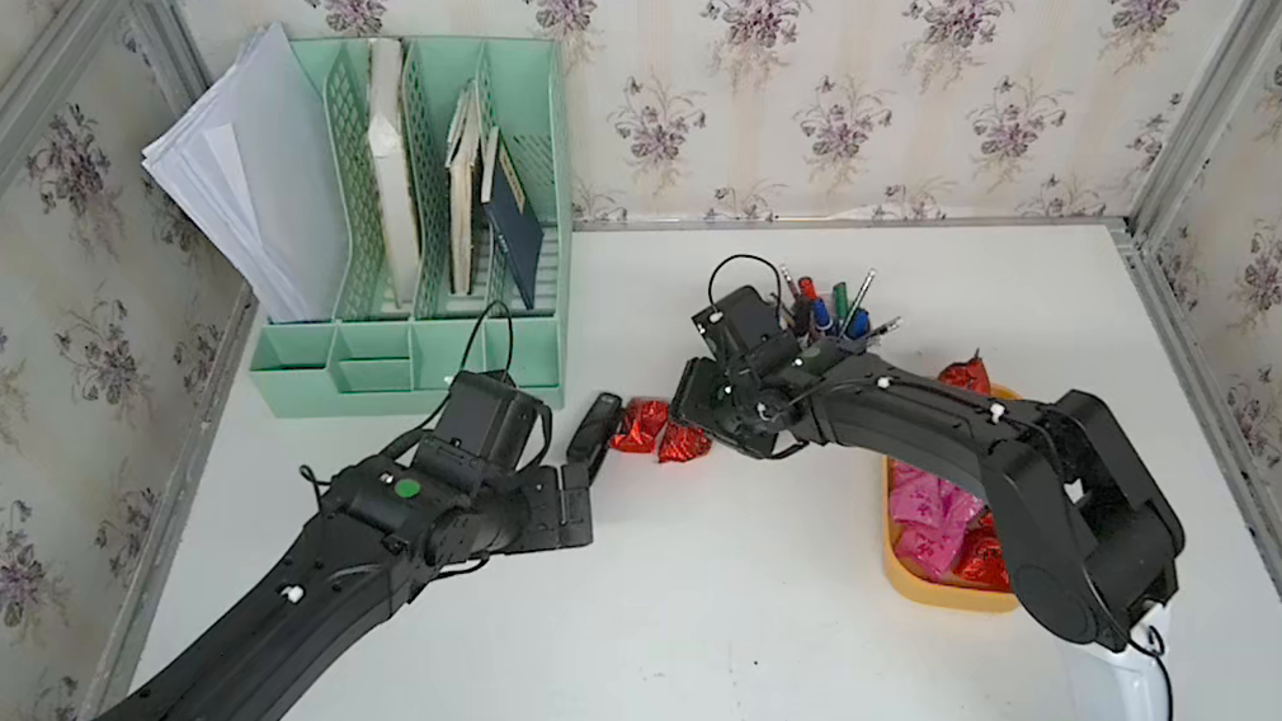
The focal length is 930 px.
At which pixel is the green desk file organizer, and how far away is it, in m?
(448, 169), 0.999 m
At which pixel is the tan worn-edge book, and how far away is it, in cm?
(461, 159), 100.0 cm
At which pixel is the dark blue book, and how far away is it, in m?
(513, 220), 1.115 m
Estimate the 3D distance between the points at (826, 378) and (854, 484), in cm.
33.9
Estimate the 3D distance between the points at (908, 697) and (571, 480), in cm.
37.8
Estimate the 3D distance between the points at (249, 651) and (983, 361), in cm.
75.6
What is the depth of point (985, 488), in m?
0.555
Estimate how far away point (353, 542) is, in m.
0.534
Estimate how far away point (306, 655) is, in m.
0.576
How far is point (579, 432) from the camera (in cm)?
98.3
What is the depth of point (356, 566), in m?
0.520
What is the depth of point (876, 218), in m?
1.274
